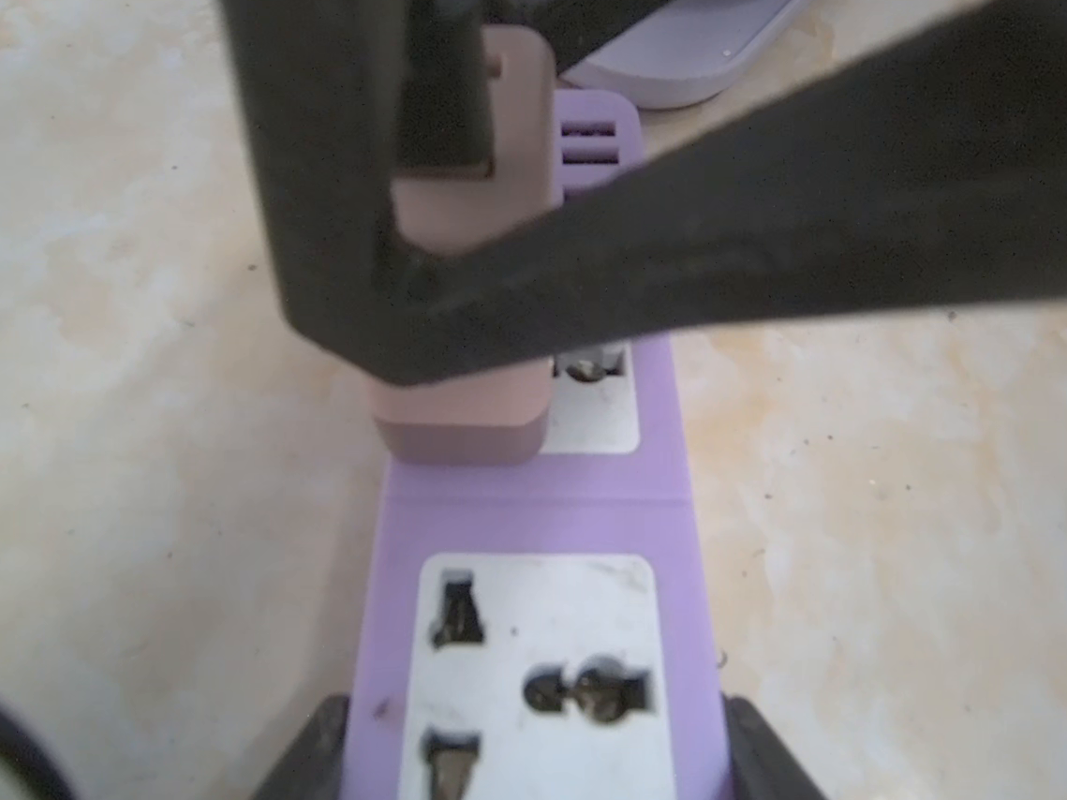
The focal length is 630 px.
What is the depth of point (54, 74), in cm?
19.2
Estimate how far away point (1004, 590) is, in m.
0.118
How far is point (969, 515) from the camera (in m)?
0.126
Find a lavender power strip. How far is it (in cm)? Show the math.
Pixel: (560, 504)
Endpoints: (365, 610), (707, 610)
Span in pixels = 707 - 365 = 342 px
True span ≈ 4.4 cm
Distance from the camera = focal length * true span / span in pixels = 630 * 4.4 / 342 = 8.1 cm
